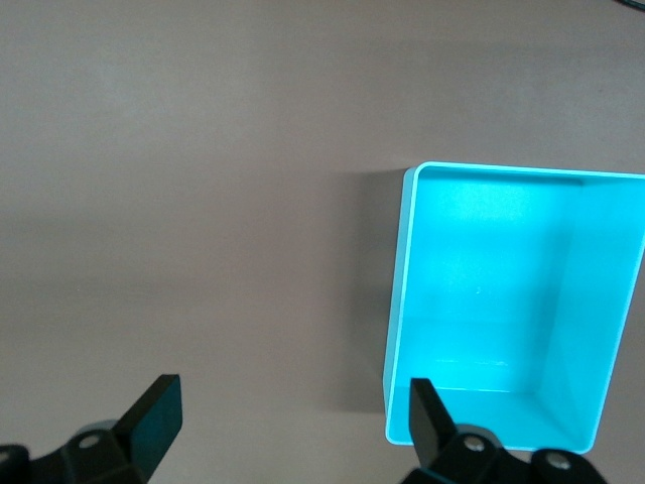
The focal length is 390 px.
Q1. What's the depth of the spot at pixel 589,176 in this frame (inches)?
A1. 16.0 in

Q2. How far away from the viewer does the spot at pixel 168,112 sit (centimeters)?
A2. 46.1 cm

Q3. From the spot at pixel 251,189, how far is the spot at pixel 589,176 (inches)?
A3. 14.8 in

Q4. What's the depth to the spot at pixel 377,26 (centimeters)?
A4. 43.7 cm

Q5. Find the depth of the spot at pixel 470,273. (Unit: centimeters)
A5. 50.5 cm

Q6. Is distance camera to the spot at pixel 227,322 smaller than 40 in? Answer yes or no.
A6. yes

